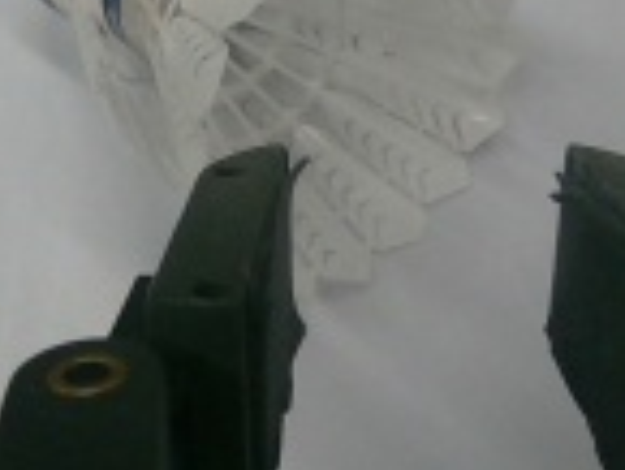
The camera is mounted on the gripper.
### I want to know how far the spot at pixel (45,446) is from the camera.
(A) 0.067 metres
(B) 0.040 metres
(A) 0.067 metres

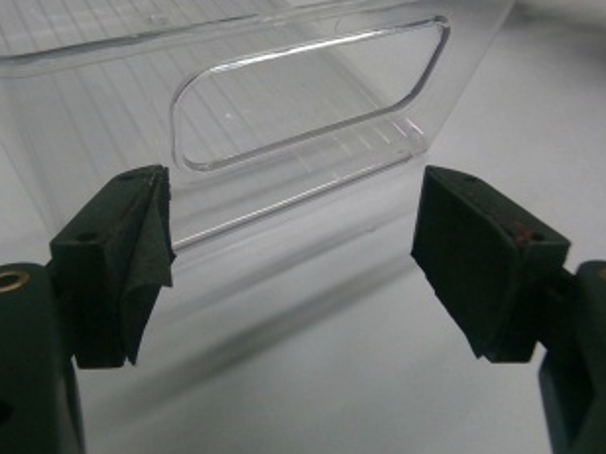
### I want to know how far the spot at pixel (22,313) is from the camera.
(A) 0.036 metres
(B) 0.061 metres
(B) 0.061 metres

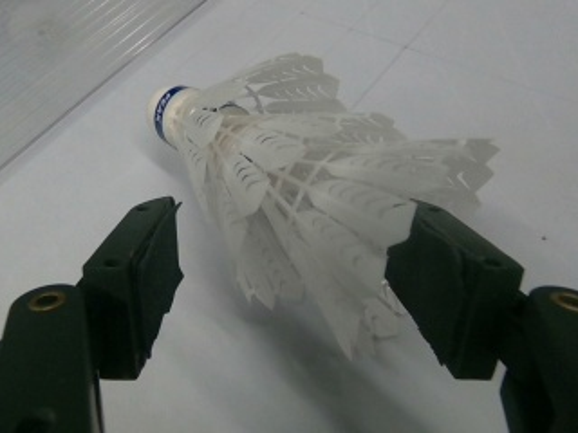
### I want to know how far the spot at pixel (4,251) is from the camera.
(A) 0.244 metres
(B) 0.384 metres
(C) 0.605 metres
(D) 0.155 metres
(D) 0.155 metres

